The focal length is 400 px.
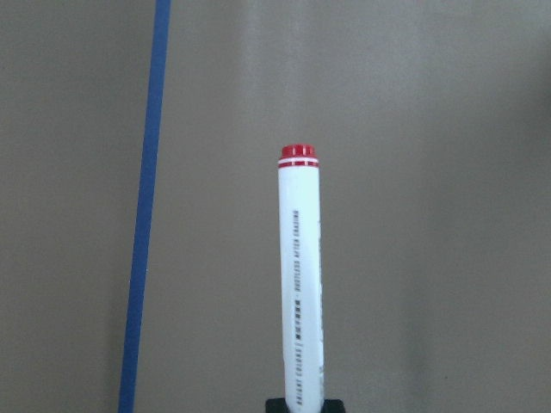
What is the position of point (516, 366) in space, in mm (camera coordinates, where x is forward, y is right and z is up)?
(336, 204, -134)

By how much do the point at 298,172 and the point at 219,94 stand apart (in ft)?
0.575

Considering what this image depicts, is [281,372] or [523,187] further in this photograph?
[523,187]

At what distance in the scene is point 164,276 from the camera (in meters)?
0.281

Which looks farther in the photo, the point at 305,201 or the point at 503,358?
the point at 503,358

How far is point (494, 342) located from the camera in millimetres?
331

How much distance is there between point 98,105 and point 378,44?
0.211 m

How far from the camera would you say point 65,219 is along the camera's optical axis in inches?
10.57

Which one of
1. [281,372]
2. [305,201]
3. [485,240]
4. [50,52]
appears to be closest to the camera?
[305,201]

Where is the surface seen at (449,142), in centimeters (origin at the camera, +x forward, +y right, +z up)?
(32.1, 14.0, 5.3)

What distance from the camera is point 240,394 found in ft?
0.961

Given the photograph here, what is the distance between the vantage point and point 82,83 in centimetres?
26.9

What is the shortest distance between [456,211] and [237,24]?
0.223 metres

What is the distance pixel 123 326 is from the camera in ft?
0.907

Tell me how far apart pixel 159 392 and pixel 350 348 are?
0.144 meters

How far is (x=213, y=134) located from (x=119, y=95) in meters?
0.068

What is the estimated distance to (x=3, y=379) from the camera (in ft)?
0.862

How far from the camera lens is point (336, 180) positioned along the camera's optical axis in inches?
11.99

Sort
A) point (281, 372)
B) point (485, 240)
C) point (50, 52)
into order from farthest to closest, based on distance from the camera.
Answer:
1. point (485, 240)
2. point (281, 372)
3. point (50, 52)

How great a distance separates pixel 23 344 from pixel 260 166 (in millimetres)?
200

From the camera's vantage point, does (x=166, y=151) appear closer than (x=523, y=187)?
Yes

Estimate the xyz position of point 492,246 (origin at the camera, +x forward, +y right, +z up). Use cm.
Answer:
(33.0, 18.0, -3.2)

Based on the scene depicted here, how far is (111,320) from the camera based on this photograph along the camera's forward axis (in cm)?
27.5
